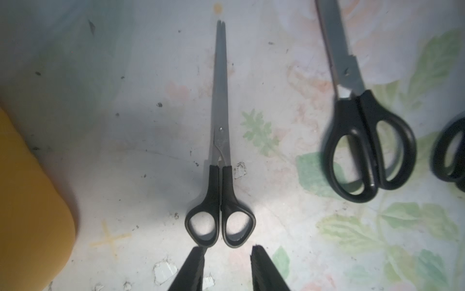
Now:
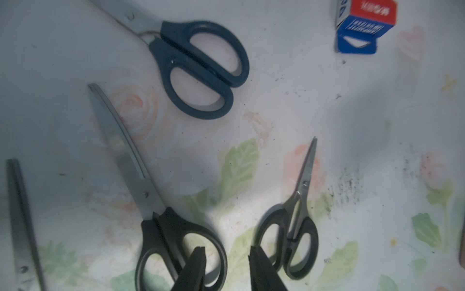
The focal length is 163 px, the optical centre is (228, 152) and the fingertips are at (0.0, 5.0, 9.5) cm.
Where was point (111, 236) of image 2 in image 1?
[303, 114]
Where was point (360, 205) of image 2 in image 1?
out of view
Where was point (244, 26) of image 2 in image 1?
out of view
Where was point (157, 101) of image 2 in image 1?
out of view
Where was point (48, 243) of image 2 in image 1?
[251, 111]
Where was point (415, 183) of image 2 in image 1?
out of view
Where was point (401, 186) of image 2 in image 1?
out of view
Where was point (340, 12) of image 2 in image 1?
out of view
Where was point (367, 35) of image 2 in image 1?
out of view
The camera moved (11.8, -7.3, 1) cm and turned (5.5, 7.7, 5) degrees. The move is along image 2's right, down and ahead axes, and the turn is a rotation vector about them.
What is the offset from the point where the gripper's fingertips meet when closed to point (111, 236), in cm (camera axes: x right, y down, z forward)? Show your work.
Match in image 1: (303, 114)
Lens distortion: small
Corrected for the turn = (303, 114) rotated by (-5.5, -7.7, -5) degrees = (274, 127)
Disparity in x = 274 − 111 = 163 px
Pixels from centre = 274 − 228 = 46 px
Depth = (focal length × move right − pixels from centre × move ahead) / disparity = (163 × 11.8 − 46 × 1) / 163 = (1923.4 − 46) / 163 = 1877.4 / 163 = 11.5 cm
Right of the camera ≈ -8.2 cm
Down from the camera ≈ 5.5 cm
Offset = (right, down, depth) − fingertips = (-8.2, 5.5, 11.5) − (0.0, 5.0, 9.5) = (-8.2, 0.5, 2.0) cm
Is that point where the fingertips would close? no
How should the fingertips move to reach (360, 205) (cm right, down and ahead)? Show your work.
Match in image 1: out of view, so can't triangulate
Estimated depth ≈ 15.7 cm
Right of the camera ≈ 12.8 cm
Down from the camera ≈ 4.8 cm
Offset = (right, down, depth) − fingertips = (12.8, 4.8, 15.7) − (0.0, 5.0, 9.5) = (12.8, -0.2, 6.2) cm
Is that point where the fingertips would close? no
